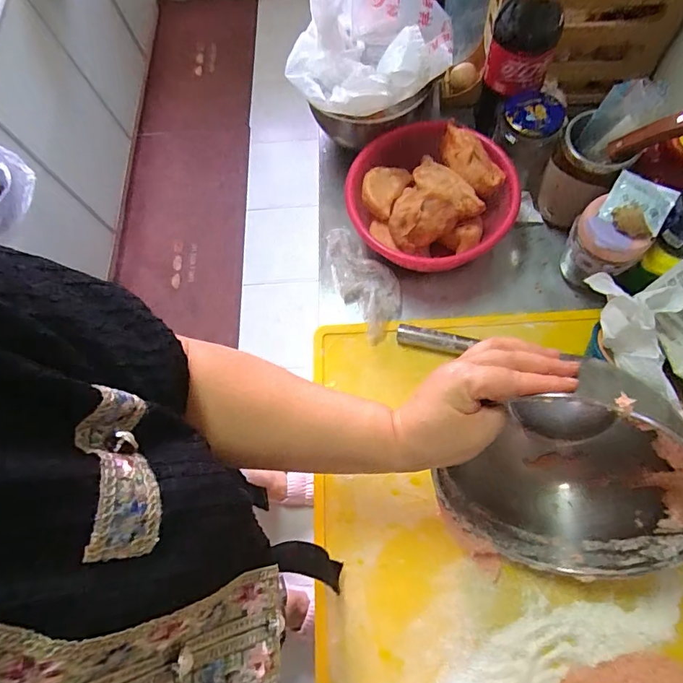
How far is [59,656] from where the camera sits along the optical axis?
20.0 cm

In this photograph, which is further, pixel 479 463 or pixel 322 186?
pixel 322 186

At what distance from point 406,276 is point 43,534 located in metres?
0.504

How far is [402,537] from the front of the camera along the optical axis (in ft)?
1.684

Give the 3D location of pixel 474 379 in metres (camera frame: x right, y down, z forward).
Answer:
(0.104, 0.029, 0.351)

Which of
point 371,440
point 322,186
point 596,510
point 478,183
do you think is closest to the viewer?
point 371,440

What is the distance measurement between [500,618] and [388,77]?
60.2 cm

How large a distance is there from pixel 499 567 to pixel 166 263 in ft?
4.966

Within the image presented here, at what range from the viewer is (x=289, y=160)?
5.720 ft

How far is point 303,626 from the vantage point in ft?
3.791

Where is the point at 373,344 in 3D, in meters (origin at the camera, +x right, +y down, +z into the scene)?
(0.043, 0.003, 0.599)

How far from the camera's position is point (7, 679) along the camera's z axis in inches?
7.48

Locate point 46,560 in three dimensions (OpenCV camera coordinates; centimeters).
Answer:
(-12.4, 9.2, 19.9)

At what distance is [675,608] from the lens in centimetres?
47.2

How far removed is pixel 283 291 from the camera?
157.2 centimetres

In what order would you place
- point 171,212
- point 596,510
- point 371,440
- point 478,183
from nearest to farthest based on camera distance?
point 371,440 → point 596,510 → point 478,183 → point 171,212

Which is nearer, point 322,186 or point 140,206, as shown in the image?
point 322,186

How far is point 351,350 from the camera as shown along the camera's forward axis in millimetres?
603

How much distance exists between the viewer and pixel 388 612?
497mm

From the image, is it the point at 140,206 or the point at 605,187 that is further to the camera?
the point at 140,206

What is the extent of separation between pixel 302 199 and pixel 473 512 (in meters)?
1.411

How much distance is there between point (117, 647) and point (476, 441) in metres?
0.257

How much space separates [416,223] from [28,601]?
1.582 ft
